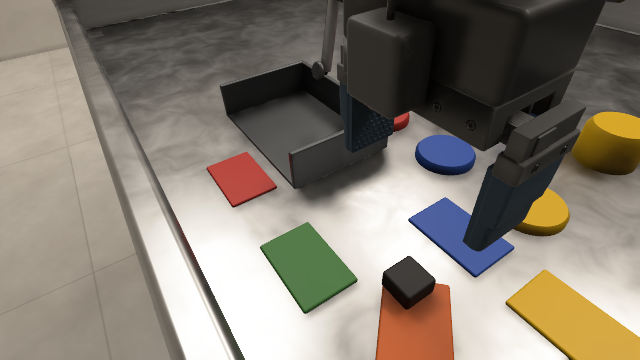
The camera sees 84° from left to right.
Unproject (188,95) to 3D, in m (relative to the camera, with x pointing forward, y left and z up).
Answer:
(0.635, 0.235, 0.151)

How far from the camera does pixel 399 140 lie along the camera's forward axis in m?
0.51

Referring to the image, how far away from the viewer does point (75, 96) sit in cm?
219.8

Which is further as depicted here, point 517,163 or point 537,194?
point 537,194

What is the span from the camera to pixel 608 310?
304 millimetres

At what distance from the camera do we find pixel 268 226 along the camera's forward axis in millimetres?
392

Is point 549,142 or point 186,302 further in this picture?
point 186,302

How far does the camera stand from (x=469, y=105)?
0.14 metres

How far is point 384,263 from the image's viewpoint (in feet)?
1.15

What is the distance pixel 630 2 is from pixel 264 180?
86.0cm

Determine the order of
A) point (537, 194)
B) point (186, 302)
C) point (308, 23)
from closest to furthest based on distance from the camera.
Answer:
point (537, 194), point (186, 302), point (308, 23)

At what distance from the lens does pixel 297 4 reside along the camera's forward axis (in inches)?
40.98

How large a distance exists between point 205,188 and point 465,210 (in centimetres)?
31.0

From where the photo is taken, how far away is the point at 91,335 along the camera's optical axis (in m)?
1.03

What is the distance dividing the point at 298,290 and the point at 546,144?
0.800 ft

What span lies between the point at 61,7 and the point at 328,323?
0.99 m

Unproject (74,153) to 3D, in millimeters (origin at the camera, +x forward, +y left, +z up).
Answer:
(1735, 1198, 129)

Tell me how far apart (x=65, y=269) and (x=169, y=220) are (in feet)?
3.94

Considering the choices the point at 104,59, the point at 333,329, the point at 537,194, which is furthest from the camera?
the point at 104,59

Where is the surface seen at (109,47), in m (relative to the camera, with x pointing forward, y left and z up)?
(0.834, 0.494, 0.311)

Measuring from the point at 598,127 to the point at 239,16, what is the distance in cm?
87.1

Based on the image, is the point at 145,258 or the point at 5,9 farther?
the point at 5,9

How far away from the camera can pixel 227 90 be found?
545 mm
